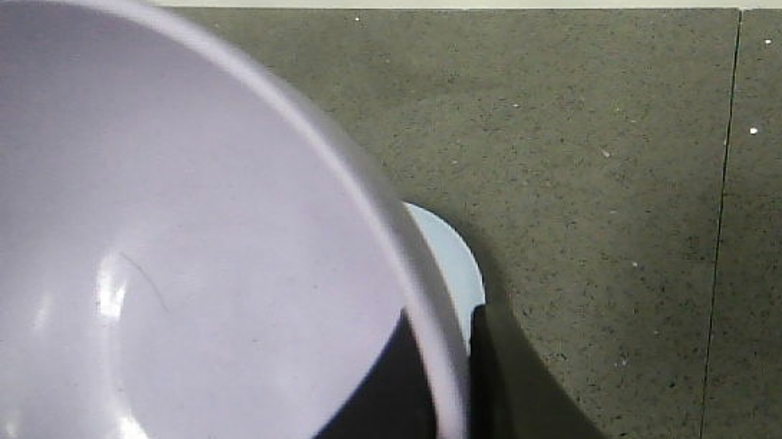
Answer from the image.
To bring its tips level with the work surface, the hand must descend 33.1 centimeters.
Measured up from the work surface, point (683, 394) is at 0.0 centimeters.
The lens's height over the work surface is 43.9 centimeters.
